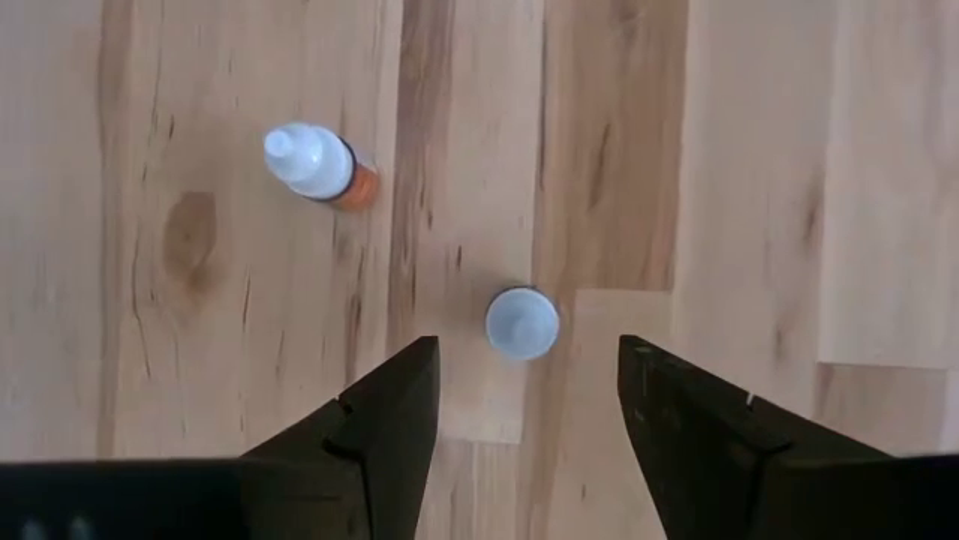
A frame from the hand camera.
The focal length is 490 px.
[request] If the orange-labelled small bottle located at 321,165 switched sides relative to the gripper, would it end up on the camera's right?
A: no
B: yes
[reply] B
[request] If a robot used the small white-capped bottle located at 522,324's position as its estimate of where the orange-labelled small bottle located at 321,165 is, which way would that estimate be off in the image, left or right?
A: left
B: right
[reply] B
